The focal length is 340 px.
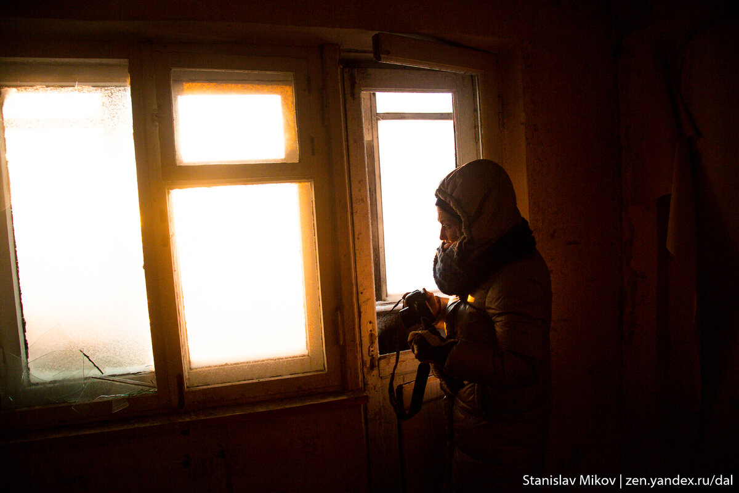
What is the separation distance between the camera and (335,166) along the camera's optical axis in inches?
58.9

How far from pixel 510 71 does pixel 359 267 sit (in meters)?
1.22

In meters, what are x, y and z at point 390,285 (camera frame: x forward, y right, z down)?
(2.03, 0.12, 0.24)

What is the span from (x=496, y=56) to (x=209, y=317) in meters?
1.87

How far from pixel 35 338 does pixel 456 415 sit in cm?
176

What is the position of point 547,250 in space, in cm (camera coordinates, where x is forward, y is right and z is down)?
(167, 88, 2)

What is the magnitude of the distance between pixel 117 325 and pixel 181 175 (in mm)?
706

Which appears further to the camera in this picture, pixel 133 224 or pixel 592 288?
pixel 592 288

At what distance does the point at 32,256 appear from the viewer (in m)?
1.39

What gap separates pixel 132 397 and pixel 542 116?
2.23m

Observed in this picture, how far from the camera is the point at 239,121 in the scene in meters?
1.47

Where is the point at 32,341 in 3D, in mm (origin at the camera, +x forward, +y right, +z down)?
(1404, -1404, 394)

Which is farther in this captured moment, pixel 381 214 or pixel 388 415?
pixel 381 214

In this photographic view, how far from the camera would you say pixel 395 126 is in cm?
201

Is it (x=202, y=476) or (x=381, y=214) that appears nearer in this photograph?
(x=202, y=476)

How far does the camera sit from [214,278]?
1482mm

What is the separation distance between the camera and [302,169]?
58.5 inches

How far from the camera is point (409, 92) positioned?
1.73 m

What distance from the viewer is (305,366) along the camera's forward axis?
155cm

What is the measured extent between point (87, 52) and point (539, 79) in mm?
1973

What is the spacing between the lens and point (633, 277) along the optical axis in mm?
1743
